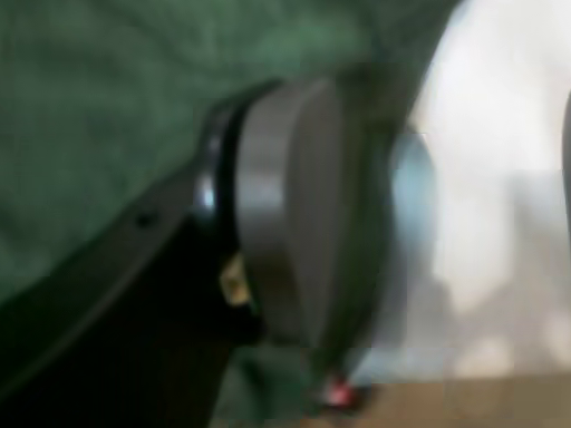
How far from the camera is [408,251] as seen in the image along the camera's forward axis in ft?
0.58

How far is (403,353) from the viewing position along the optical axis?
0.19 meters

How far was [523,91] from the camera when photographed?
15.5 cm

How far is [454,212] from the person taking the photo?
170mm

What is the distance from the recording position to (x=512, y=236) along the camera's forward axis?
16.7 cm

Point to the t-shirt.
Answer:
[8,1]

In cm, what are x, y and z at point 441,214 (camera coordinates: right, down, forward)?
(4.5, 0.0, 17.2)

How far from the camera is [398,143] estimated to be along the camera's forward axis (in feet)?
0.56

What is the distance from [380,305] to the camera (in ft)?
0.61

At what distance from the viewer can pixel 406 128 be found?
16.8 cm
